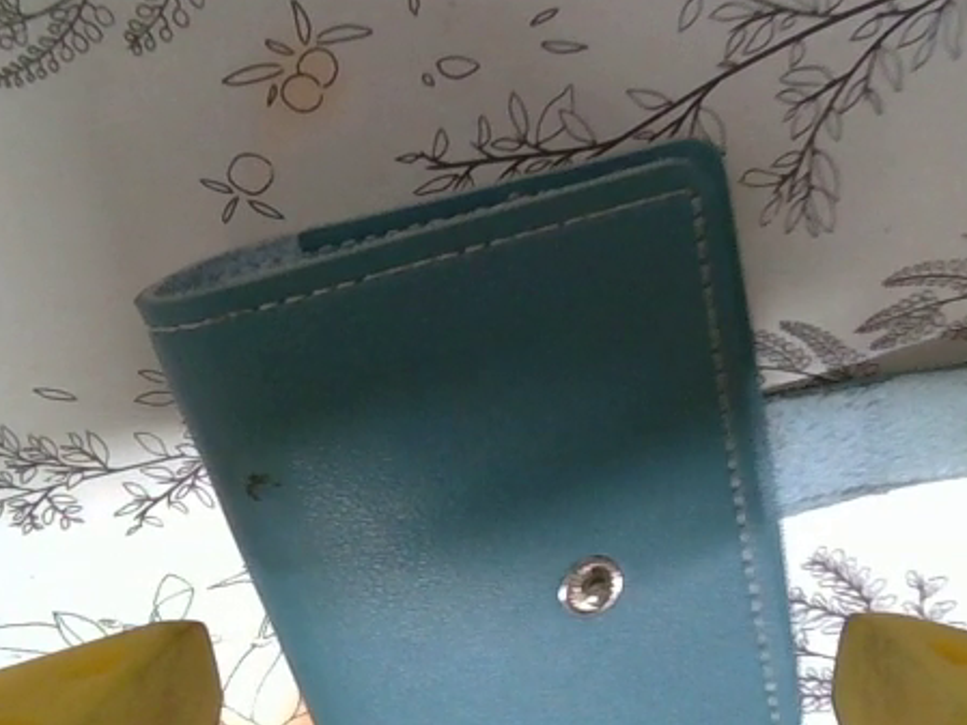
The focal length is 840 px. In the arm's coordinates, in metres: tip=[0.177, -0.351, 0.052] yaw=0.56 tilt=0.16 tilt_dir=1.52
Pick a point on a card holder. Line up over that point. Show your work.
Card holder: pixel (483, 498)
Spot straight below the gripper: (513, 566)
Error right in the image ≈ -0.004 m
Error up in the image ≈ 0.011 m
Image right, in the arm's axes = (cos(yaw), sin(yaw)) = (cos(0.56), sin(0.56)) = (0.847, 0.531)
Image up, in the arm's axes = (-sin(yaw), cos(yaw)) = (-0.531, 0.847)
Move = error right × image right + error up × image up = -0.004 × (0.847, 0.531) + 0.011 × (-0.531, 0.847) = (-0.009, 0.007) m
Target = tip + move = (0.177, -0.351) + (-0.009, 0.007) = (0.168, -0.344) m
Distance to move = √((-0.009)² + 0.007²) = 0.011 m
Lined up before moving (within 0.02 m)? 0.011 < 0.02, so yes
